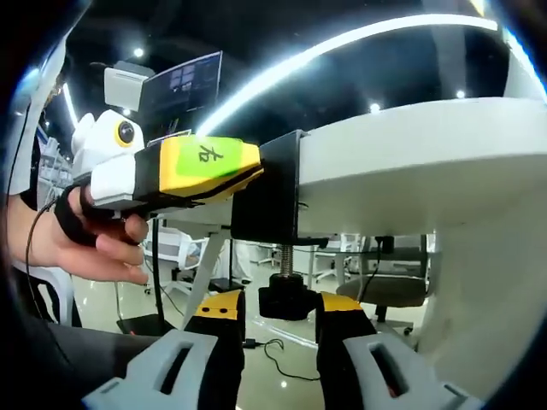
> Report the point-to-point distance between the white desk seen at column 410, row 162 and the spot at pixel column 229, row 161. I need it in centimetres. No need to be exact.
7 cm
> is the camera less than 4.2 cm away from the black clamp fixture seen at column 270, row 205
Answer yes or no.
no
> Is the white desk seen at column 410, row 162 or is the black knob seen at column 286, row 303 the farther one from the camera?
the black knob
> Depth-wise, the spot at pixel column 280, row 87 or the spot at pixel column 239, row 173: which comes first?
the spot at pixel column 239, row 173
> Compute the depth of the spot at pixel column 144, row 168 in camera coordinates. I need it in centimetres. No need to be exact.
7 cm
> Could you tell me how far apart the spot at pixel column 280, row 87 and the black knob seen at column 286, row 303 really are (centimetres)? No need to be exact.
316 cm
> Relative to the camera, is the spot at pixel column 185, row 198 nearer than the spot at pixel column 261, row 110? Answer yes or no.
yes
